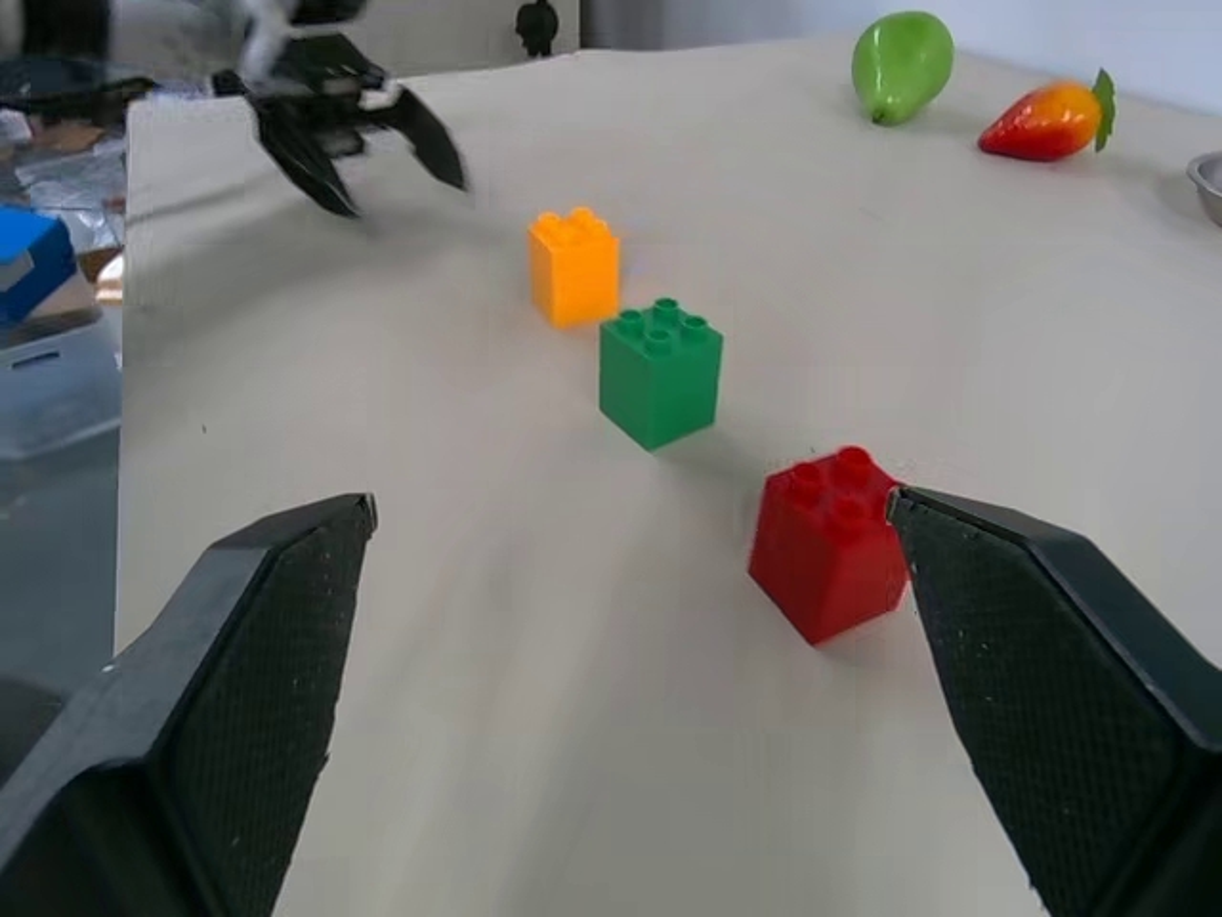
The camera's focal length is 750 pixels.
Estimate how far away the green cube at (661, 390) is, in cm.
26.7
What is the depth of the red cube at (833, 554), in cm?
20.7
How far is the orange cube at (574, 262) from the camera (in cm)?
33.4
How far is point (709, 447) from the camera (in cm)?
27.5
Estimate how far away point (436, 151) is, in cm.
42.1
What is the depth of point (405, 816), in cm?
17.1
